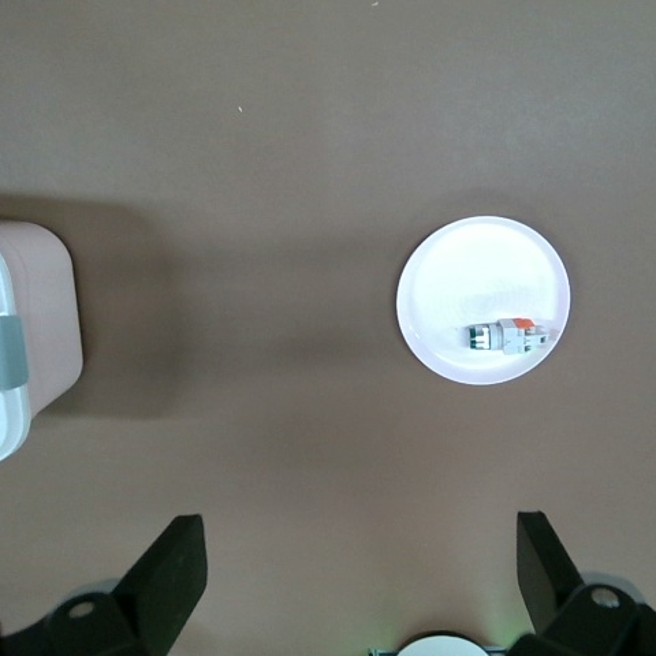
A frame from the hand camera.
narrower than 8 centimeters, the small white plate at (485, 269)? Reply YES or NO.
NO
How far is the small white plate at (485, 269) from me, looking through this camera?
It's about 57.1 centimeters away.
